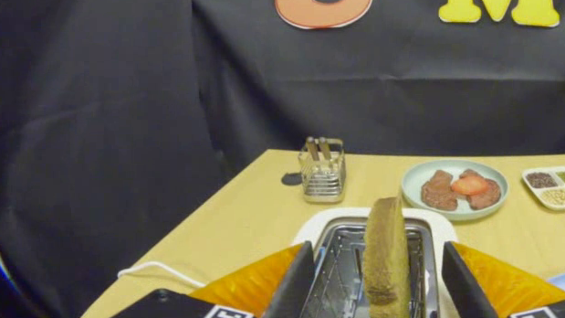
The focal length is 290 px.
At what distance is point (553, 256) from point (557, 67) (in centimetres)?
62.4

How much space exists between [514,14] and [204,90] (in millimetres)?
958

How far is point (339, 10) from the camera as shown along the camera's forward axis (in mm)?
690

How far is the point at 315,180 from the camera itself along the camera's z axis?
525 mm

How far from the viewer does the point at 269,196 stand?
576mm

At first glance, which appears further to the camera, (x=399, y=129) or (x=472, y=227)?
(x=399, y=129)

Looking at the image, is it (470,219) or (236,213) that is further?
(236,213)

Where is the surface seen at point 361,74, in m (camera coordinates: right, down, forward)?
(0.206, -0.259, 0.736)

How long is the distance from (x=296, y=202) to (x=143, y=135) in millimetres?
519

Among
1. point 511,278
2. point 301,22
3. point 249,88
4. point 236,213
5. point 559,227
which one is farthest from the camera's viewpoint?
point 249,88

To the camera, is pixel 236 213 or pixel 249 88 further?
pixel 249 88

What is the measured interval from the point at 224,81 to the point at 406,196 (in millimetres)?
687

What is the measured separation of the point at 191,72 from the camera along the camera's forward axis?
870 mm

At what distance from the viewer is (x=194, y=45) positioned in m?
0.856

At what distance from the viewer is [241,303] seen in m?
0.099

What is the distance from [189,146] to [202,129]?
0.262ft

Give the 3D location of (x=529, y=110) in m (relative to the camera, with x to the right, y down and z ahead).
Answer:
(0.654, -0.136, 0.575)

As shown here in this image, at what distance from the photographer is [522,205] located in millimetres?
383

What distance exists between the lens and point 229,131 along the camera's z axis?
0.977 metres

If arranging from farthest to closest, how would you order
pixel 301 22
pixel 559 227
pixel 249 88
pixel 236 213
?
1. pixel 249 88
2. pixel 301 22
3. pixel 236 213
4. pixel 559 227

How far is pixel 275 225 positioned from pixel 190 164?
53.8 centimetres

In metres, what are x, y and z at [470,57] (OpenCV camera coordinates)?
(0.469, -0.299, 0.596)

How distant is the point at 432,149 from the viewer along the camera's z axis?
29.21 inches
